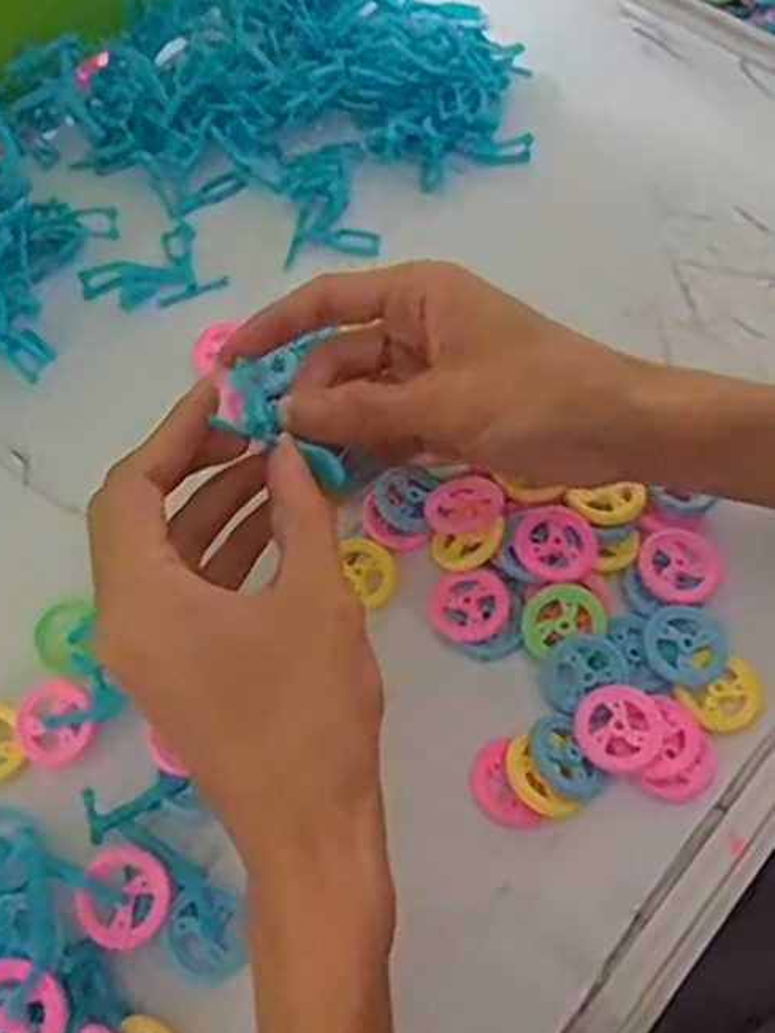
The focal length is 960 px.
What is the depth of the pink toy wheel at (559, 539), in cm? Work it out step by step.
Edge pixels: (511, 543), (598, 543)
Physical size ≈ 3.2 cm
Apparent size = 598 − 511 = 87 px
Depth = focal length × physical size ÷ apparent size = 960 × 3.2 ÷ 87 = 35.3 cm
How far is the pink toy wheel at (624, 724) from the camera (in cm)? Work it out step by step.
Edge pixels: (573, 730), (665, 730)
Physical size ≈ 3.2 cm
Apparent size = 665 − 573 = 92 px
Depth = focal length × physical size ÷ apparent size = 960 × 3.2 ÷ 92 = 33.4 cm
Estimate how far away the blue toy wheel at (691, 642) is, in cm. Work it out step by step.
Edge pixels: (642, 647), (729, 647)
Physical size ≈ 3.2 cm
Apparent size = 729 − 642 = 87 px
Depth = focal length × physical size ÷ apparent size = 960 × 3.2 ÷ 87 = 35.3 cm
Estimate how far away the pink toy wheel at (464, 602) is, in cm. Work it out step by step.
Edge pixels: (427, 606), (512, 606)
Physical size ≈ 3.2 cm
Apparent size = 512 − 427 = 85 px
Depth = focal length × physical size ÷ apparent size = 960 × 3.2 ÷ 85 = 36.1 cm
